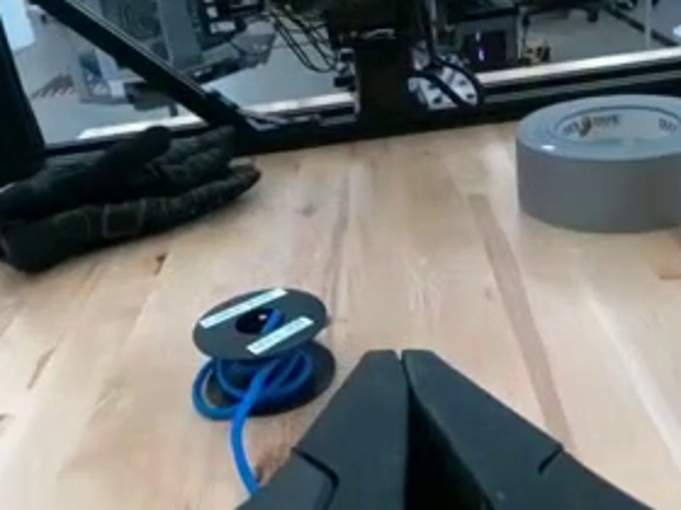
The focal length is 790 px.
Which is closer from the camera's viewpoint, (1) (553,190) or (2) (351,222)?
(1) (553,190)

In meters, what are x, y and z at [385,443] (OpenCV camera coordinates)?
(0.004, 0.018, 0.076)

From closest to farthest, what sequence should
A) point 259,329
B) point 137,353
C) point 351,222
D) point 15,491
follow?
1. point 15,491
2. point 259,329
3. point 137,353
4. point 351,222

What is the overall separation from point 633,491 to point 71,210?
0.440 meters

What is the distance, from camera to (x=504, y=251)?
498 millimetres

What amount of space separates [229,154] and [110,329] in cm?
23.6

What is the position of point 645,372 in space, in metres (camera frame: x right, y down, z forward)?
(0.143, 0.055, 0.372)

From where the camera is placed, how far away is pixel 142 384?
1.381 feet

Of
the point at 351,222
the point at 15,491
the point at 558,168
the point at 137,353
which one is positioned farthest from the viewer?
the point at 351,222

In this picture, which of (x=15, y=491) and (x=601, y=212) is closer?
(x=15, y=491)

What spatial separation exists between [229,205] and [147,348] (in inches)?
8.09

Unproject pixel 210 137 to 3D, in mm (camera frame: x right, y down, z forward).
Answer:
(-112, -101, 672)

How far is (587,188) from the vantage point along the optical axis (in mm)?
495

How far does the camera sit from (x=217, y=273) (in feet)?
1.728

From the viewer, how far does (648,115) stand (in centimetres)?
55.2

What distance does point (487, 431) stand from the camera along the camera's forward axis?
79mm

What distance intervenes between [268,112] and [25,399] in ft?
1.482

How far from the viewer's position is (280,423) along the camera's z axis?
37.4cm

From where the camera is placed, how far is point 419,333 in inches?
16.87

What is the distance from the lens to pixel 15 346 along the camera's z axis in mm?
475

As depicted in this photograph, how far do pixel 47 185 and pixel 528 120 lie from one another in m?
0.355

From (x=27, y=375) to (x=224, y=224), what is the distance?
20.3 cm
